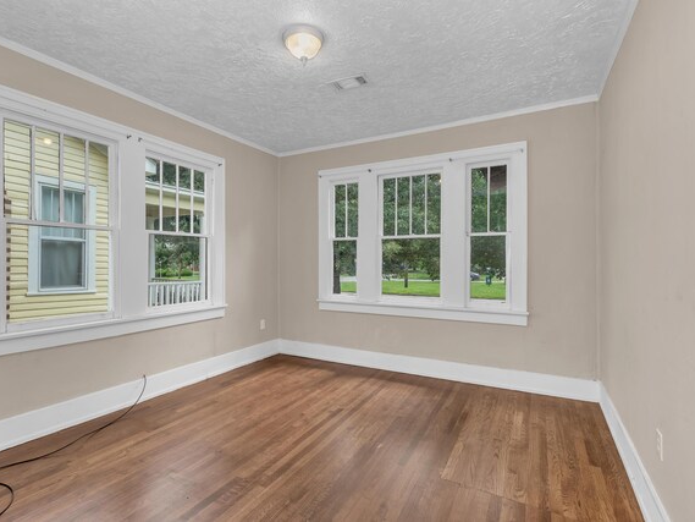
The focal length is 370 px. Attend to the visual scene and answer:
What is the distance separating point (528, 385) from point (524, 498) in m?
1.83

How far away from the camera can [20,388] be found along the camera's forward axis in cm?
260

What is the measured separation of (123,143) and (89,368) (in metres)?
1.98

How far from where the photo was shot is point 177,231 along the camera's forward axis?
12.6 feet

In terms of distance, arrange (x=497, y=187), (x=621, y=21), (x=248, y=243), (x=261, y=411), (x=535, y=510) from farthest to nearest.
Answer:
(x=248, y=243) > (x=497, y=187) > (x=261, y=411) > (x=621, y=21) > (x=535, y=510)

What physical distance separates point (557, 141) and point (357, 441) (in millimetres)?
3303

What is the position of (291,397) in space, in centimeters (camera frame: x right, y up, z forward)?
(-54, -131, 351)

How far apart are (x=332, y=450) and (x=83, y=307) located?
2511mm

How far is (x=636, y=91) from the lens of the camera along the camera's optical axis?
2.19 meters

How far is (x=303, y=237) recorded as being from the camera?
5052 mm

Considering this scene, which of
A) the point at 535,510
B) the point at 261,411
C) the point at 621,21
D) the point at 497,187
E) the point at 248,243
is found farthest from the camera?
the point at 248,243

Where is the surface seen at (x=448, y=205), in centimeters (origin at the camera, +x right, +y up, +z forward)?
(113, 61, 412)

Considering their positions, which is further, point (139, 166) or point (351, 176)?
point (351, 176)

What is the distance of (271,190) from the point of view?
200 inches

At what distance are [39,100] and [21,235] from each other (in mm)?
1027

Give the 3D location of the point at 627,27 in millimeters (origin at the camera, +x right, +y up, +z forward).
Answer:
(1768, 1476, 2356)

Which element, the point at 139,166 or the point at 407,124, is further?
the point at 407,124

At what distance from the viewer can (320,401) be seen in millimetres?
3445

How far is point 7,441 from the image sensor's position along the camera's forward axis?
2.51 m

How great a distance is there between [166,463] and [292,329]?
2801mm

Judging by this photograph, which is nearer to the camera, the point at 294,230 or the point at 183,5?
the point at 183,5

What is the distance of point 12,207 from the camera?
8.91ft

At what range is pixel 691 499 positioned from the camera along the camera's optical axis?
1450mm
